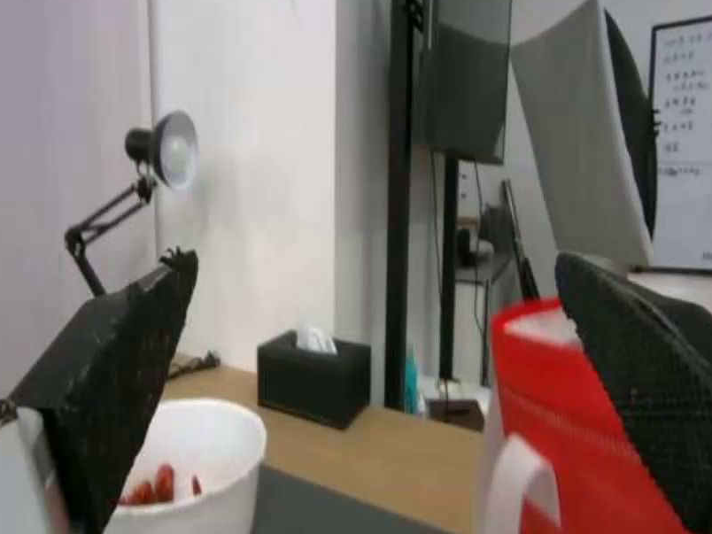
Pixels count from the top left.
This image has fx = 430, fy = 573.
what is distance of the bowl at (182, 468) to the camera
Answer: 0.62 m
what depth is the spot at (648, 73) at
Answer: 2.36 m
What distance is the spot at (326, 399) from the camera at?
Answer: 0.80 m
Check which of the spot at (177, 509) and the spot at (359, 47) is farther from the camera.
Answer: The spot at (359, 47)
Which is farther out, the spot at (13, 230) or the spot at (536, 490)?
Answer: The spot at (13, 230)
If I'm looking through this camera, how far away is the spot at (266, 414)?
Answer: 0.84 m
